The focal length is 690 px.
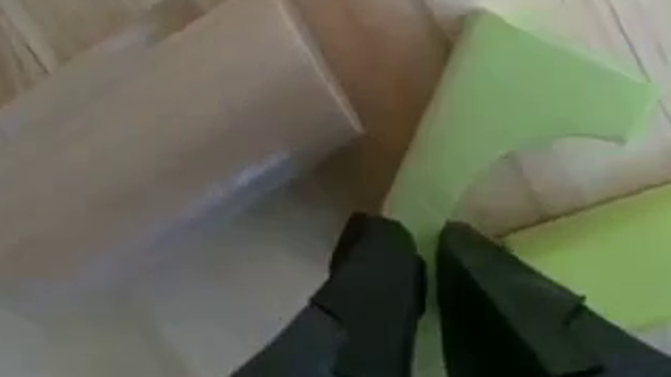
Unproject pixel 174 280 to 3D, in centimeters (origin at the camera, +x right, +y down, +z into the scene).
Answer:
(-3.1, 1.8, 13.7)

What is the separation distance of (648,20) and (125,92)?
92mm

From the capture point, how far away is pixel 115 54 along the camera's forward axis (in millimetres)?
122

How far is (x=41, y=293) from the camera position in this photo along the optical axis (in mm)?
109

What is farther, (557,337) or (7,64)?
(7,64)

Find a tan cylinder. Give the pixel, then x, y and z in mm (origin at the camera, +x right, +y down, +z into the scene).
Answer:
(159, 136), at (-26, -8, 102)

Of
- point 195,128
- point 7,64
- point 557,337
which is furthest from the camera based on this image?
point 7,64

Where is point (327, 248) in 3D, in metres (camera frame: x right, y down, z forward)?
(-0.001, 0.011, 0.136)

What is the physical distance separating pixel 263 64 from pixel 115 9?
0.126ft

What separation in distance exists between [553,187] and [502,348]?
0.058 metres

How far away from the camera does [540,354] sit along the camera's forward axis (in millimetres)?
73

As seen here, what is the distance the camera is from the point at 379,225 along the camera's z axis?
0.104 m

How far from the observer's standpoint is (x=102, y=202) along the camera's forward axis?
104 mm

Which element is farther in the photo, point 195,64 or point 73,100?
point 73,100

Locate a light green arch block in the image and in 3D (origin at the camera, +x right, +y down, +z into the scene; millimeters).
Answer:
(519, 136), at (29, -8, 107)

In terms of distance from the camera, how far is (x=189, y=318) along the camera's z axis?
0.458 feet

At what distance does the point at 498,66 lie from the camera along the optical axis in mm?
106

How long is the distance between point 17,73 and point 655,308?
4.76 inches

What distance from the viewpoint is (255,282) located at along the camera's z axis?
0.138 metres
